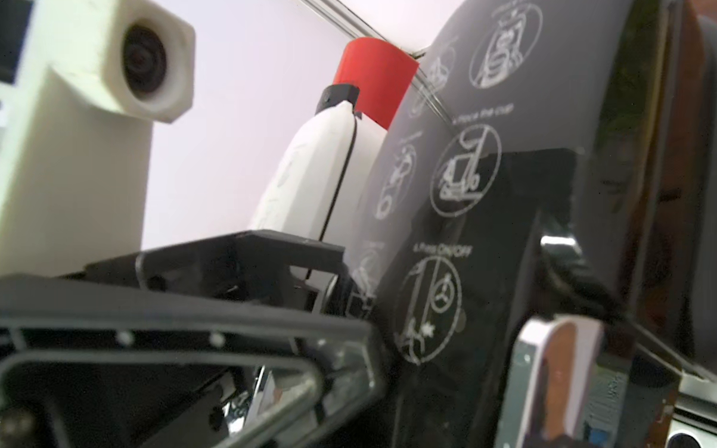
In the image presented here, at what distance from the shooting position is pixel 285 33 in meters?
0.792

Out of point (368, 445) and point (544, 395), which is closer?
point (544, 395)

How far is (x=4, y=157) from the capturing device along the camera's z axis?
0.112m

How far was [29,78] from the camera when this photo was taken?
0.118m

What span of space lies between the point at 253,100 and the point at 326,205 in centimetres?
61.7

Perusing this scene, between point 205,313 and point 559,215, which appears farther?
point 205,313

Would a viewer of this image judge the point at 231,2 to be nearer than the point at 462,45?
No

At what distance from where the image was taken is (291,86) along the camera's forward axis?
80.2cm

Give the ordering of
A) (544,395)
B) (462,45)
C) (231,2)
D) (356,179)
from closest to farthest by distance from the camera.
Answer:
(544,395), (462,45), (356,179), (231,2)

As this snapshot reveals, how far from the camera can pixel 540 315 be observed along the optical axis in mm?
65

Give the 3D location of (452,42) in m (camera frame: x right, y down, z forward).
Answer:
(0.029, -0.051, 0.120)

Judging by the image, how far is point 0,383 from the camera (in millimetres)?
83

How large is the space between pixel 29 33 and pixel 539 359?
13.8cm

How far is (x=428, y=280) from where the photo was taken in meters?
0.086

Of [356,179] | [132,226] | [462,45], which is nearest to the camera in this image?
[462,45]

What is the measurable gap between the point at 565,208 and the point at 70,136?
0.405 feet

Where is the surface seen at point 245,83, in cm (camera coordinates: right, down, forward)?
(-18.3, -22.5, 77.3)

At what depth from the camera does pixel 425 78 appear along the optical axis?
12.6cm

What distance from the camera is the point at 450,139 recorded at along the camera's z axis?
99mm

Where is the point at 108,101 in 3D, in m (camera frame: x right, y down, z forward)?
(-0.062, -0.029, 0.124)

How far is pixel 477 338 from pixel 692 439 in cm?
21.8

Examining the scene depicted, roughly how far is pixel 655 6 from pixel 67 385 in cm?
13.5

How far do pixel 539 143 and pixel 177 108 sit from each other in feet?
0.368
